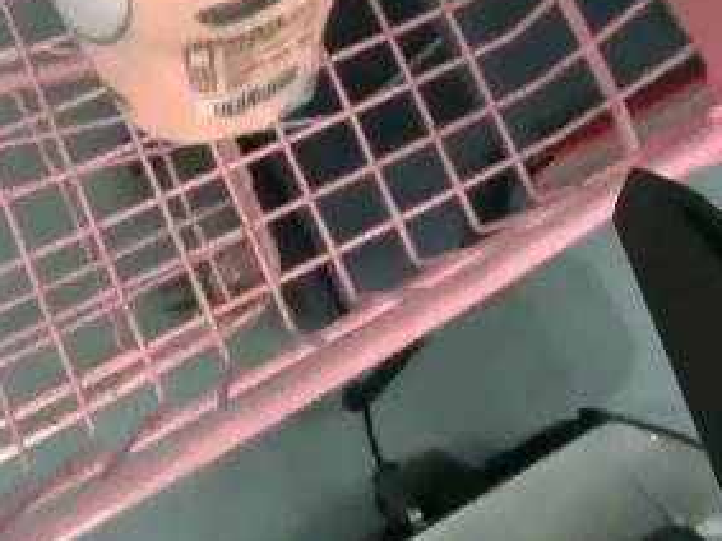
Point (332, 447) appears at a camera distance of 89.0cm.
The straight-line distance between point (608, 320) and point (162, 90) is 85.3cm.
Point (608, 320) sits 100.5cm from the camera.
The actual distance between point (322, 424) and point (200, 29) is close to 74.4cm.
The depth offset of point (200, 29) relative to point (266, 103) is -8.3cm.
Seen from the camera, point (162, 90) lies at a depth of 22.5cm.
